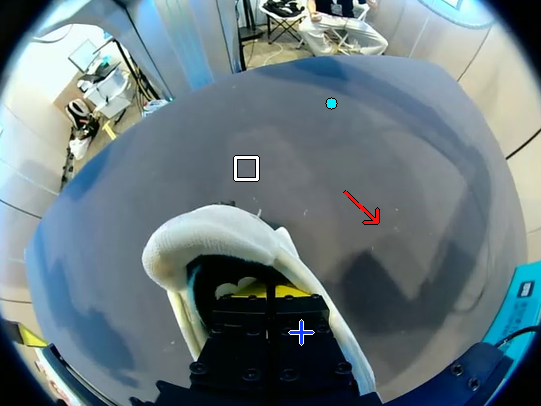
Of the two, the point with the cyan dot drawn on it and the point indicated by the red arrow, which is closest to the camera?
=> The point indicated by the red arrow.
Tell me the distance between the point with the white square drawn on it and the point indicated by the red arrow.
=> 14.8 centimetres.
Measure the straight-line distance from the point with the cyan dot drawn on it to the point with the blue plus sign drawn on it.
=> 25.1 centimetres.
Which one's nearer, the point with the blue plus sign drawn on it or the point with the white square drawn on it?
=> The point with the blue plus sign drawn on it.
